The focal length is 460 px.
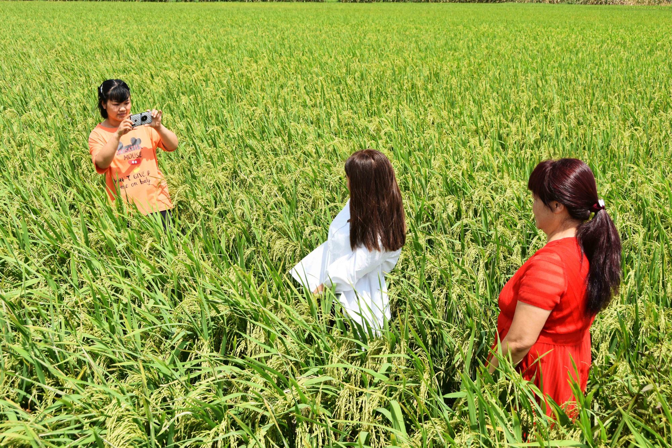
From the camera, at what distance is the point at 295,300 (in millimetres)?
2184

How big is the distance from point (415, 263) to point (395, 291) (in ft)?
0.88

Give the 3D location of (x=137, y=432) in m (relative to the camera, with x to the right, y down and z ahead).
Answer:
(-0.62, 0.65, 1.44)

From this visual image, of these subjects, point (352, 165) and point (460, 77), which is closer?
point (352, 165)

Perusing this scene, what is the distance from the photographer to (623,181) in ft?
10.1

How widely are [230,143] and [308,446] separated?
3327 mm

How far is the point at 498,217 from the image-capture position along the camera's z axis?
9.10 ft

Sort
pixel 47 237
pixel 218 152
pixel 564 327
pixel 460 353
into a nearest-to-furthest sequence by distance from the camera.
1. pixel 564 327
2. pixel 460 353
3. pixel 47 237
4. pixel 218 152

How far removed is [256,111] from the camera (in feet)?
17.4

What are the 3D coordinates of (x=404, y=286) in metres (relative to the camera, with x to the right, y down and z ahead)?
(0.32, 0.29, 2.16)

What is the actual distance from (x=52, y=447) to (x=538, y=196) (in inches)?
65.4

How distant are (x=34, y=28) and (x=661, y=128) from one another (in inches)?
707

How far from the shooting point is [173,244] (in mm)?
2547

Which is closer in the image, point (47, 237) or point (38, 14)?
point (47, 237)

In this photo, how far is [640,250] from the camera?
7.27ft

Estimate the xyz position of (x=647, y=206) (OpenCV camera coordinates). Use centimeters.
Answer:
(183, -10, 271)

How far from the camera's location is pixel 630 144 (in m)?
3.89

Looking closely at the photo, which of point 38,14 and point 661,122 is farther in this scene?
point 38,14

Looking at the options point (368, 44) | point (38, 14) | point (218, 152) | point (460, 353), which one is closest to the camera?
point (460, 353)

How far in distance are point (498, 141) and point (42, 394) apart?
362 centimetres

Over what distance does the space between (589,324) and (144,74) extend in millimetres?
7757

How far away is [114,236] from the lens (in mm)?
2600

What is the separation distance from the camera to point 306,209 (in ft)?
10.4
